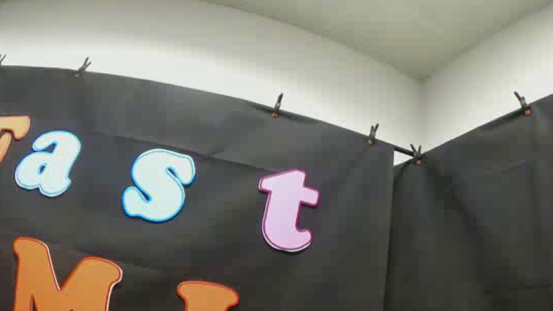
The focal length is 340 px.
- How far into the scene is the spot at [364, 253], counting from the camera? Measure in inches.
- 35.2 in.
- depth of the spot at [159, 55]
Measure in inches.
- 77.0 in.
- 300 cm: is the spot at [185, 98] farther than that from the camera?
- No.
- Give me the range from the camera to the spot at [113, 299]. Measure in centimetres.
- 68.9 cm.
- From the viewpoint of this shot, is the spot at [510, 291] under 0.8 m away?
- Yes.
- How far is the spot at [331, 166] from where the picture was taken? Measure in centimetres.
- 106.8 cm.
